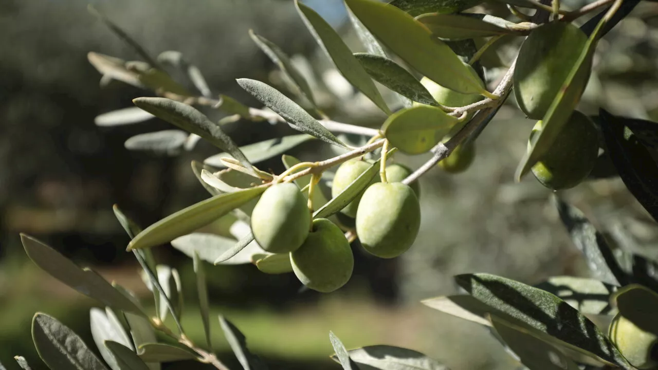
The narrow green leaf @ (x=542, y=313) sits 197mm from the camera.
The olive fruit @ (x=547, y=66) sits 161mm from the camera.
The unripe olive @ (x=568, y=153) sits 180mm from the camera.
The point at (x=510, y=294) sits 196mm from the camera.
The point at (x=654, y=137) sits 202mm from the camera.
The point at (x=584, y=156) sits 182mm from the camera.
